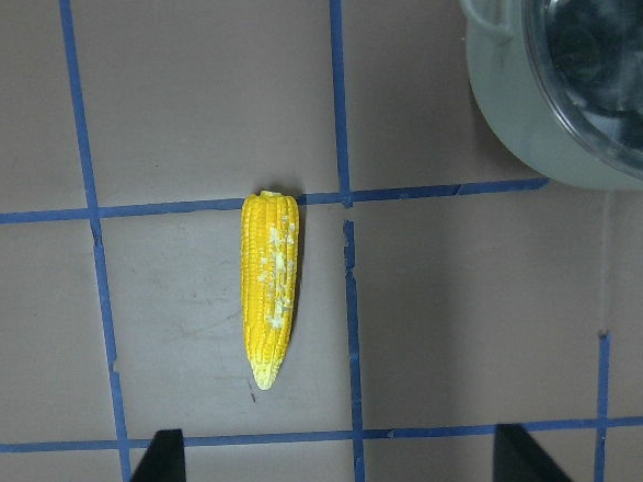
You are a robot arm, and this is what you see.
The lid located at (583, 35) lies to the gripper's right.
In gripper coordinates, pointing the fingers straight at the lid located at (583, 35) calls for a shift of 215 mm to the right and 207 mm up.
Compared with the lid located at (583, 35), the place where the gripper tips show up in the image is lower.
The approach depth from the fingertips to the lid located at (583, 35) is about 261 mm.
